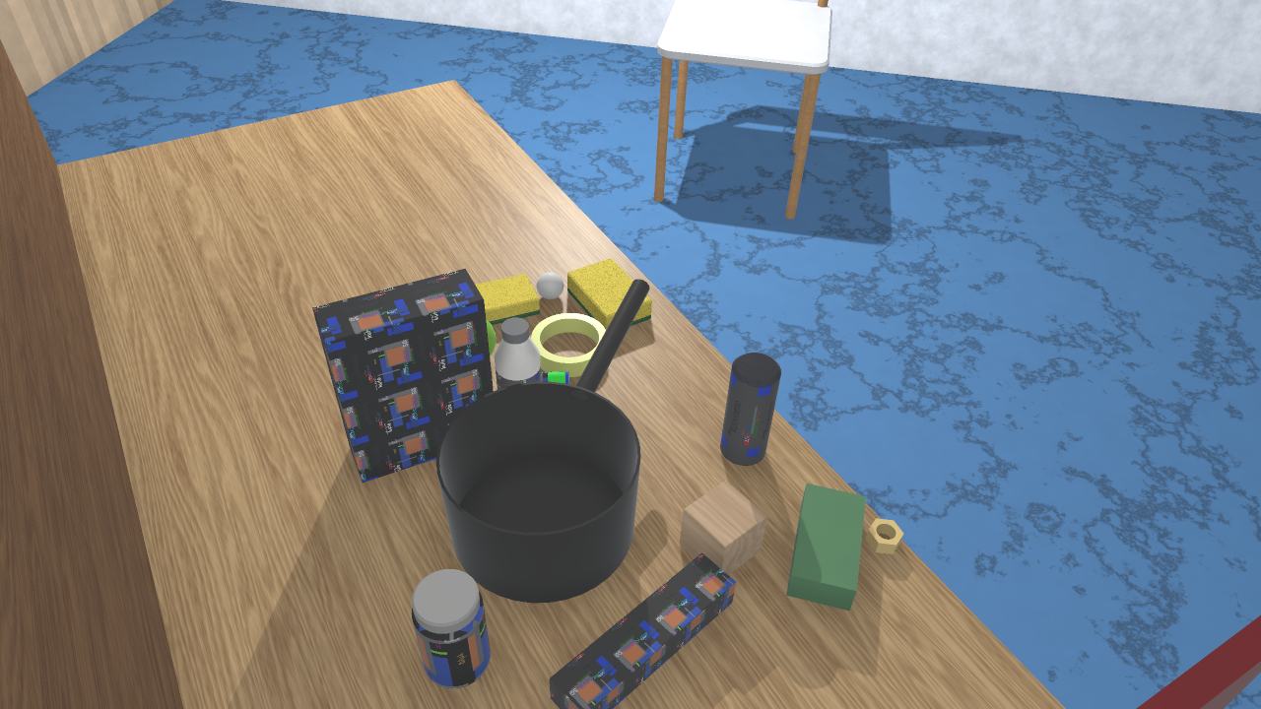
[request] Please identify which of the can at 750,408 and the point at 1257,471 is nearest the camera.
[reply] The can at 750,408
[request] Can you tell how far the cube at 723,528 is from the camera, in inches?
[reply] 34.9 in
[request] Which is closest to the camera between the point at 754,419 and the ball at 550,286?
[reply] The point at 754,419
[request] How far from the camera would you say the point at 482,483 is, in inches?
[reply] 39.0 in
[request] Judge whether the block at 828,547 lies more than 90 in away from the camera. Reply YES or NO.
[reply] NO
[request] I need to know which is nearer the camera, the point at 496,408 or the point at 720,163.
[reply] The point at 496,408
